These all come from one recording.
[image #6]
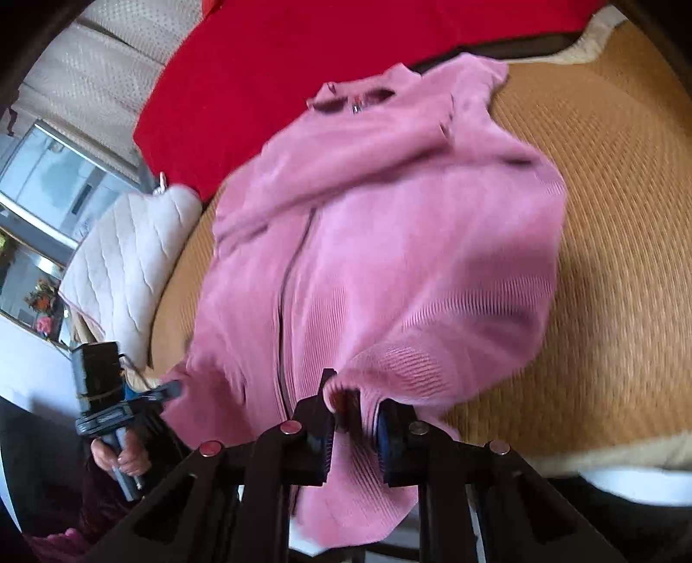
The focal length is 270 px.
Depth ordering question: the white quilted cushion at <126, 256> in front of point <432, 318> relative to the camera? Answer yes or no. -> no
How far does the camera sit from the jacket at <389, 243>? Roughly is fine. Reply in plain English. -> Maybe 18cm.
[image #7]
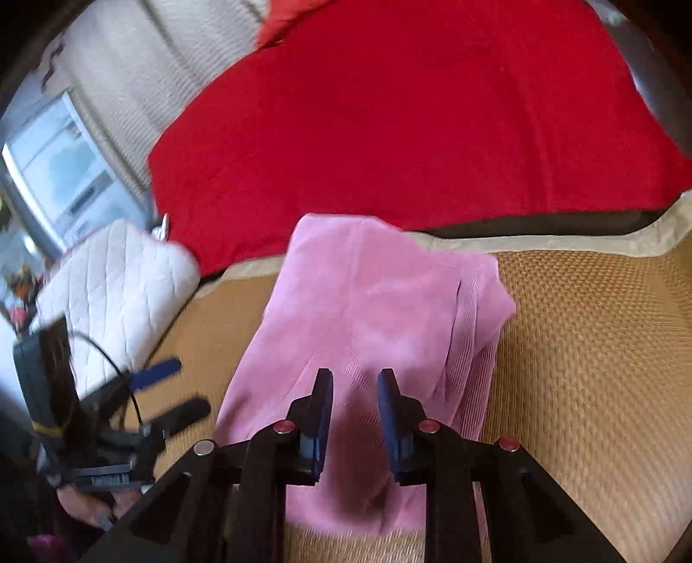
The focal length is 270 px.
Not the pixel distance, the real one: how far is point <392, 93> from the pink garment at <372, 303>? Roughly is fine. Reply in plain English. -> Looks like 33cm.
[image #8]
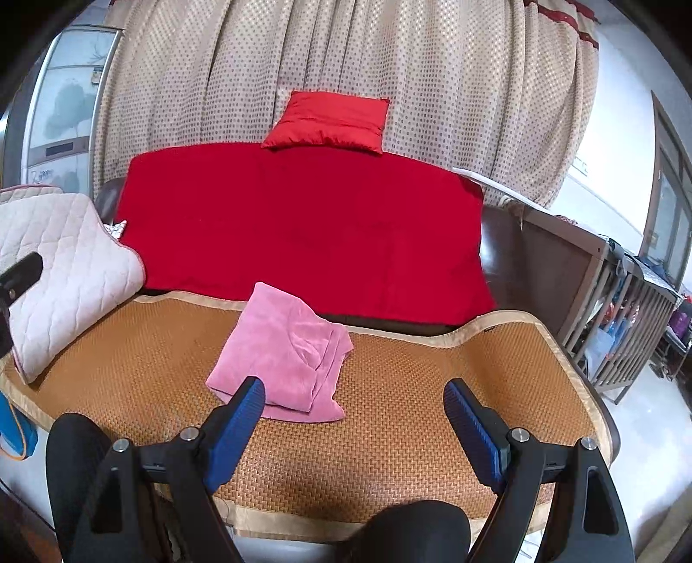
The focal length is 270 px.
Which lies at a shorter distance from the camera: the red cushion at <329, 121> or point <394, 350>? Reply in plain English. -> Point <394, 350> is closest.
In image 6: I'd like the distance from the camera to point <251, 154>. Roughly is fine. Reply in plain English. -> Somewhere near 43cm.
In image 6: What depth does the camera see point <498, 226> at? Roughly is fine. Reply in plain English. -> That's 13cm.
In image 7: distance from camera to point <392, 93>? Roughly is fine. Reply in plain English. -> Roughly 29cm.
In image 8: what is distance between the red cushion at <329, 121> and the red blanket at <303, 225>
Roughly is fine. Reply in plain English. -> 40cm or so.
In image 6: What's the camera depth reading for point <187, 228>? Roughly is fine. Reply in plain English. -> I'd estimate 53cm.
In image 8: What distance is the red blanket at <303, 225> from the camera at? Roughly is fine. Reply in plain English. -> The red blanket at <303, 225> sits about 73cm away.
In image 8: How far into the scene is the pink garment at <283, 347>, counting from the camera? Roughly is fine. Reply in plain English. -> Roughly 42cm.
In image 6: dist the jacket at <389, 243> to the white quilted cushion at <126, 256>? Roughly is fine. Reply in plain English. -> Straight line: 79cm.
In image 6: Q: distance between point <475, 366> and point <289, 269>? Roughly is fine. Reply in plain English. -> Straight line: 17cm.
